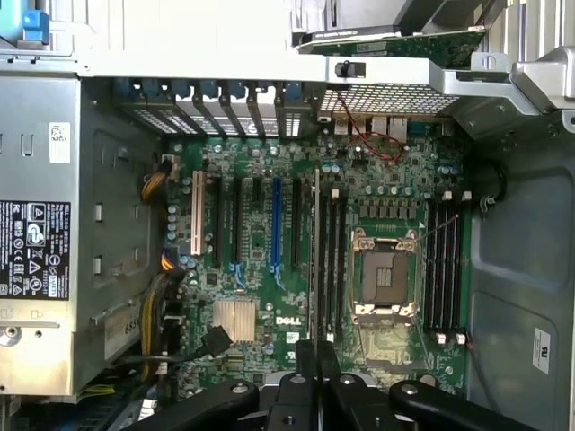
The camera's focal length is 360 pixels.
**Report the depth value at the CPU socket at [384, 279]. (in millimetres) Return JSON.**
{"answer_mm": 376}

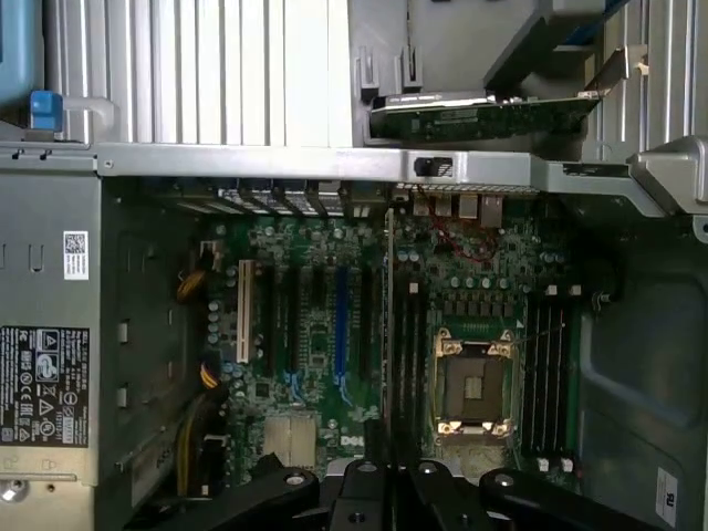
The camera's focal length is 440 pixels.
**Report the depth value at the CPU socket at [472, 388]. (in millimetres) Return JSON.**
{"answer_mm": 377}

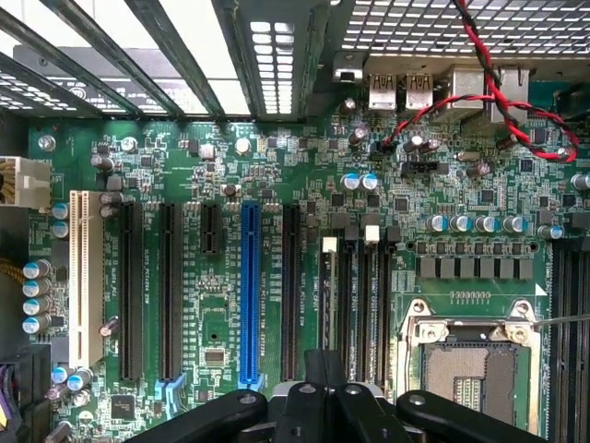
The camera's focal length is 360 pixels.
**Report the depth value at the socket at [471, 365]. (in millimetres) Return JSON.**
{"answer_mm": 191}

